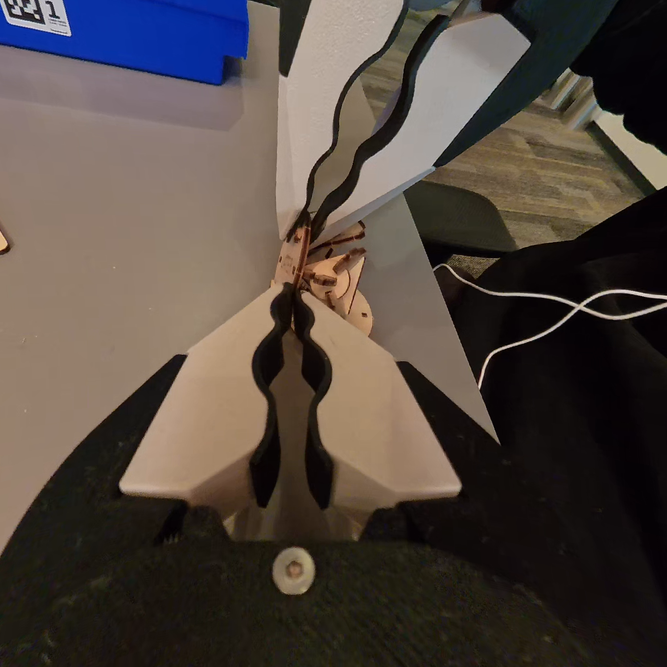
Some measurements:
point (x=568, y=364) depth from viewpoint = 223 mm.
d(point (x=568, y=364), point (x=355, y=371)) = 184 mm.
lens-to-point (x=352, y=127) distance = 331 mm.
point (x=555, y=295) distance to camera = 266 mm.
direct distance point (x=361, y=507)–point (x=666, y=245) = 285 mm.
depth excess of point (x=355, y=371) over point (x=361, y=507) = 21 mm.
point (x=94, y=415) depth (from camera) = 146 mm.
